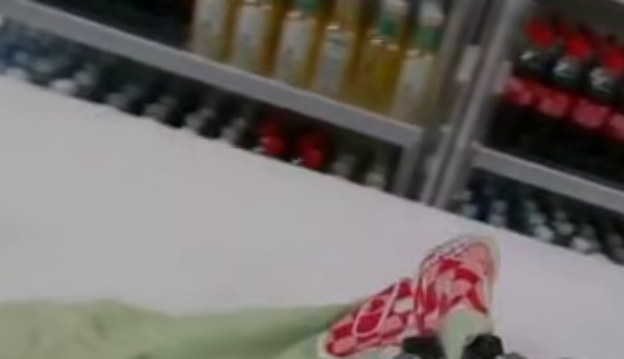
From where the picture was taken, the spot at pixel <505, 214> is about 47.3 inches away.
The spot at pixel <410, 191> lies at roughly 42.2 inches from the camera.
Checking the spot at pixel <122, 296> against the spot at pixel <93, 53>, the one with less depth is the spot at pixel <122, 296>.
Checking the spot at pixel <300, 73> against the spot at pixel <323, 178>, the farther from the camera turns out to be the spot at pixel <300, 73>.
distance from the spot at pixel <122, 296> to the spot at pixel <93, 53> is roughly 39.6 inches
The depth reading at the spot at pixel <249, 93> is 41.9 inches.
